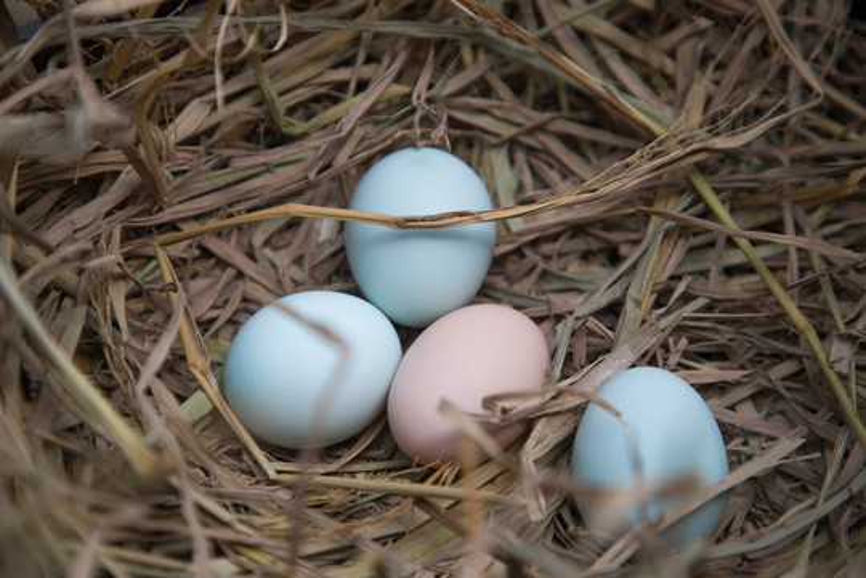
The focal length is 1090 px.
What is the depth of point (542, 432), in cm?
31.3
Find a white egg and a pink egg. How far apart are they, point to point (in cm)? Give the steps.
White egg: at (650, 450), depth ≈ 29.1 cm
Pink egg: at (464, 379), depth ≈ 31.2 cm
Gap across the image ≈ 5.2 cm
Depth gap = 31.2 − 29.1 = 2.1 cm
Total distance = √(gap across the image² + depth gap²) = √(5.2² + 2.1²) = 5.6 cm
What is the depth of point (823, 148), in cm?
35.8
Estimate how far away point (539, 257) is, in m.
0.361
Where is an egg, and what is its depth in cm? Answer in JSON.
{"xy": [419, 252], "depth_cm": 32.9}
